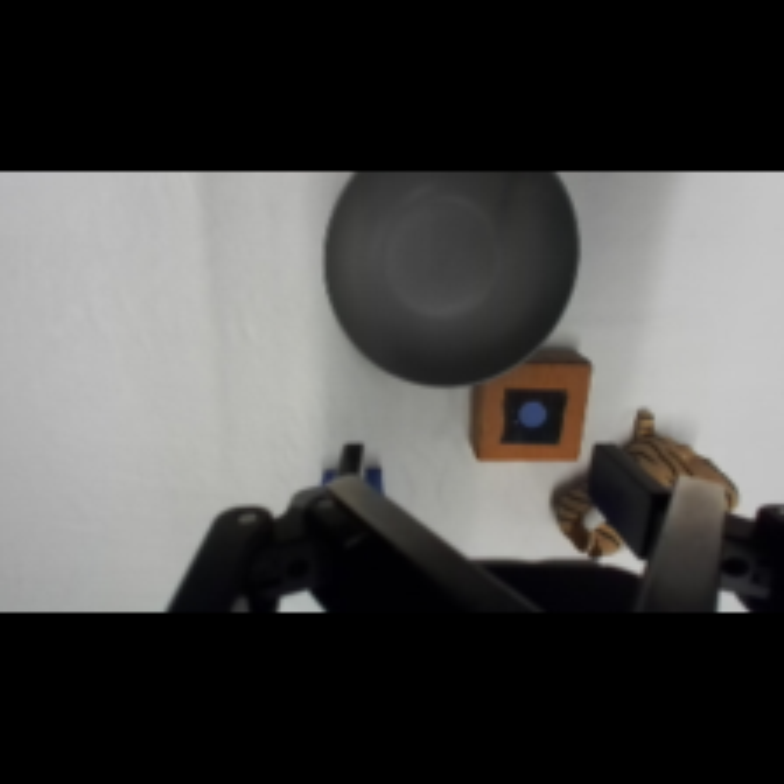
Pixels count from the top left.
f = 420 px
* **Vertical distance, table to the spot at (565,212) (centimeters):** 5
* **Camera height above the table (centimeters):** 38
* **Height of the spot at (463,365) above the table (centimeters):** 4
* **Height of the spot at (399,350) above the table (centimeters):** 4
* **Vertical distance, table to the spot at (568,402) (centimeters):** 4
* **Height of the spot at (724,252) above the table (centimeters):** 0
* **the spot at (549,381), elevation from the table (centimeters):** 4
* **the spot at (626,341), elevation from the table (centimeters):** 0
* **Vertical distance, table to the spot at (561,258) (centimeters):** 5
